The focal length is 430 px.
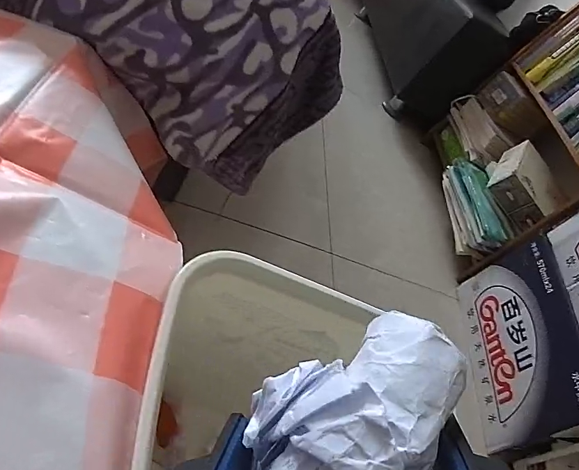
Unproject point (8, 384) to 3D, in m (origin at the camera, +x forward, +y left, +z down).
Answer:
(0.160, 0.134, 0.060)

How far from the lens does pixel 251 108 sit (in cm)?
43.0

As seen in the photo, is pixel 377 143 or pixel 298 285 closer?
pixel 298 285

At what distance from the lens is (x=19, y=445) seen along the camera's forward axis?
14.7cm

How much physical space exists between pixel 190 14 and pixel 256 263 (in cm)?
26.0

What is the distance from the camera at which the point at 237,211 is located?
0.67 meters

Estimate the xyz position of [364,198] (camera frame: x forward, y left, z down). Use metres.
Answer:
(0.871, -0.152, -0.077)

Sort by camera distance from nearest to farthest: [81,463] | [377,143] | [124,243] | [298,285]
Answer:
[81,463], [124,243], [298,285], [377,143]

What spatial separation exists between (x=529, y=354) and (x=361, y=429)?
2.320ft

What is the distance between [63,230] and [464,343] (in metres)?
0.76

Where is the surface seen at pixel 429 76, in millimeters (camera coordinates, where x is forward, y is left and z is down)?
(1039, -350, -430)

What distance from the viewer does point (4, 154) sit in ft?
0.76

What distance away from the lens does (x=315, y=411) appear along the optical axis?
0.286 ft

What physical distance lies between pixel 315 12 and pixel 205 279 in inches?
12.60

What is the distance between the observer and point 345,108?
1.06 meters

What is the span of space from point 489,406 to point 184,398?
1.840 feet

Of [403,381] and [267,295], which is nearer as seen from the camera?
[403,381]

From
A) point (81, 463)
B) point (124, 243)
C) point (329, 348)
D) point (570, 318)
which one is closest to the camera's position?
point (81, 463)

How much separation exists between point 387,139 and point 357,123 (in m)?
0.09

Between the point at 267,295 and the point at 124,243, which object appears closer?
the point at 124,243

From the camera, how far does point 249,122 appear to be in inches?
17.48

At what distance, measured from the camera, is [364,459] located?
77 millimetres

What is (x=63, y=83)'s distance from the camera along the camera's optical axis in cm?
29.3
